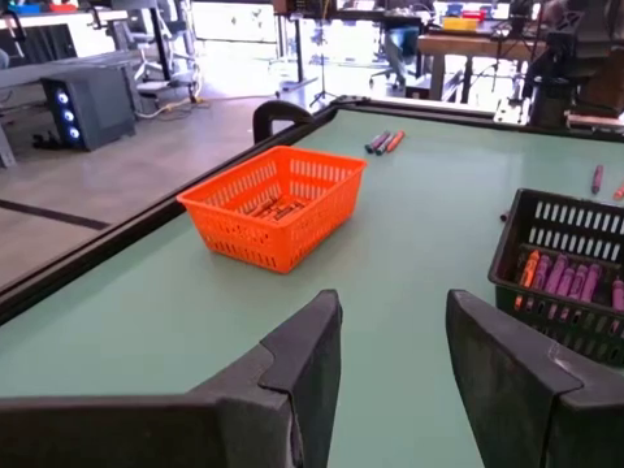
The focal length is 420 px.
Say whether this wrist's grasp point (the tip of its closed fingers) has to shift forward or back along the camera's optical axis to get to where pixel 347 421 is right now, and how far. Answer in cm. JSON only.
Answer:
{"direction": "forward", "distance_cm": 14.3}

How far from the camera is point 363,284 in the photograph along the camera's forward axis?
36.5 cm

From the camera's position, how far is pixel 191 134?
3.024m

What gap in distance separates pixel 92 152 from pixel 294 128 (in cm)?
254.6

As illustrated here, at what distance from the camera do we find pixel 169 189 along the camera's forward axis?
7.453 ft

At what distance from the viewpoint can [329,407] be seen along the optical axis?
0.088 m

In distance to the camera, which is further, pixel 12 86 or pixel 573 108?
pixel 12 86

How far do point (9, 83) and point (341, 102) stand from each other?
2.475 m

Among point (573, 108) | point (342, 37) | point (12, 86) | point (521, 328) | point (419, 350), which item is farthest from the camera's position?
point (342, 37)

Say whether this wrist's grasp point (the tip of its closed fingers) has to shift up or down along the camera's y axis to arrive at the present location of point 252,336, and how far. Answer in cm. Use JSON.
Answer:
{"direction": "down", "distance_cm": 5.6}

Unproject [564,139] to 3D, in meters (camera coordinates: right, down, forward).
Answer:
(0.426, -0.159, 0.667)

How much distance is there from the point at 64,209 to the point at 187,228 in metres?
1.950

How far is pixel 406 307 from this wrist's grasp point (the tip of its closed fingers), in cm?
23.9

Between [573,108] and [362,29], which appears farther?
[362,29]

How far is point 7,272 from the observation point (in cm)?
168.7

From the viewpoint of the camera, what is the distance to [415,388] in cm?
26.7

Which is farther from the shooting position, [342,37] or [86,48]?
[342,37]

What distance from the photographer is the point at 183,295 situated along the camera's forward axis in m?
0.364

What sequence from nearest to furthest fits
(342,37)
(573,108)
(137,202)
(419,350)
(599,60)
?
(419,350)
(599,60)
(573,108)
(137,202)
(342,37)

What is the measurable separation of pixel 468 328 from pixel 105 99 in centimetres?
319.9

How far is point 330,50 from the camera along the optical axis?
3.545 meters

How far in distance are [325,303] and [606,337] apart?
0.259 meters

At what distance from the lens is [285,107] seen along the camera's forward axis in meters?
0.688

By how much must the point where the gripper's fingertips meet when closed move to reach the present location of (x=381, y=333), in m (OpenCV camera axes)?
(0.031, 0.055, 0.205)

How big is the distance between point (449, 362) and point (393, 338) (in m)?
0.044

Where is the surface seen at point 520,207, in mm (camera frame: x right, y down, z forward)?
(192, -25, 370)

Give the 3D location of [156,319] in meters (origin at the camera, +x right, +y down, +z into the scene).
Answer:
(-0.120, 0.067, 0.342)
